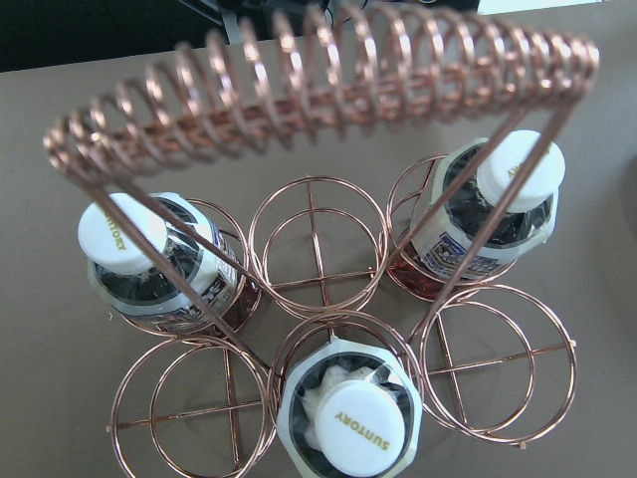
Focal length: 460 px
Q: The surface at (518,428) is how far from the camera, in cm? Leave out the unit.
A: 35.4
Q: Please report the distance between the lens and the surface at (409,93). Answer in cm. Leave out the unit.
A: 8.1
Q: Where along the depth axis is the surface at (102,155), counting from the camera, in cm? Leave out the unit.
A: 8.2
Q: which is nearer, the surface at (331,287) or the surface at (125,142)
A: surface at (125,142)
Q: What is the distance between the camera and the surface at (273,336), in cm? Leave out the unit.
A: 37.9
